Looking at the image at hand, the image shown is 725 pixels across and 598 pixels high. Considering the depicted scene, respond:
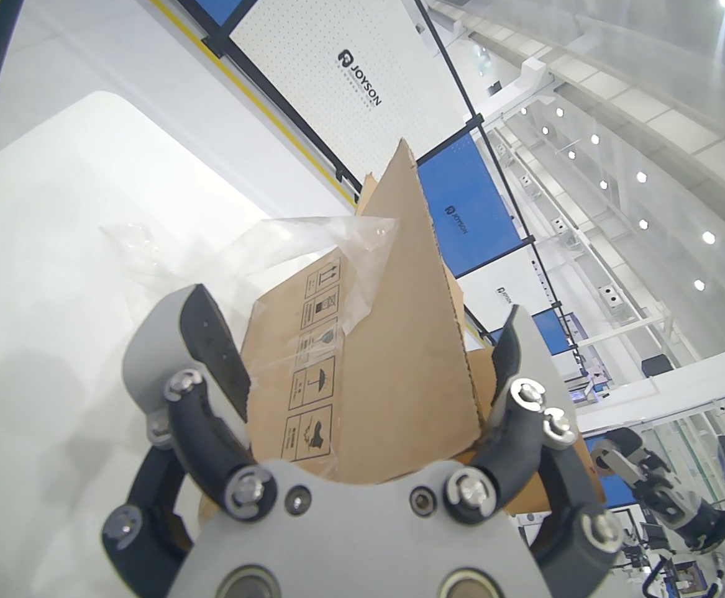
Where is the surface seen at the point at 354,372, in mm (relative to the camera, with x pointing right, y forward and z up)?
(-5, 195, -48)

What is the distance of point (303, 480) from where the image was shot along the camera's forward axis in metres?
0.062

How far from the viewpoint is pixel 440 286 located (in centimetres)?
13.8

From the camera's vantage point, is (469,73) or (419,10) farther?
(469,73)

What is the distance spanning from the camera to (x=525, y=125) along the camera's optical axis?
6.040 metres

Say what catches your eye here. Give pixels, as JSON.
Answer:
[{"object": "clear plastic bag", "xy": [304, 237]}]

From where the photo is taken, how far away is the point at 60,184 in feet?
0.830

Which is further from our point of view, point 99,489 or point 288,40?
point 288,40

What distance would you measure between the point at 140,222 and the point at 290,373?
23.2 centimetres

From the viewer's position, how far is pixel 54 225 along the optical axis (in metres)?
0.239

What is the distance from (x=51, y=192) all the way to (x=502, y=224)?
10.105ft

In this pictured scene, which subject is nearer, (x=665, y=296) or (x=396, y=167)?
(x=396, y=167)

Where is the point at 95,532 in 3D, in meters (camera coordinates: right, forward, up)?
(-0.184, 0.187, -0.161)

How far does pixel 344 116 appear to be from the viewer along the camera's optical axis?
6.804 feet

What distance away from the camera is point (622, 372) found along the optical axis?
16.248ft

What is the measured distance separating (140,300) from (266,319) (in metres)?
0.124

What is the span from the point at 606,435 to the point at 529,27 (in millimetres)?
7391

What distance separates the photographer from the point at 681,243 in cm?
436.0
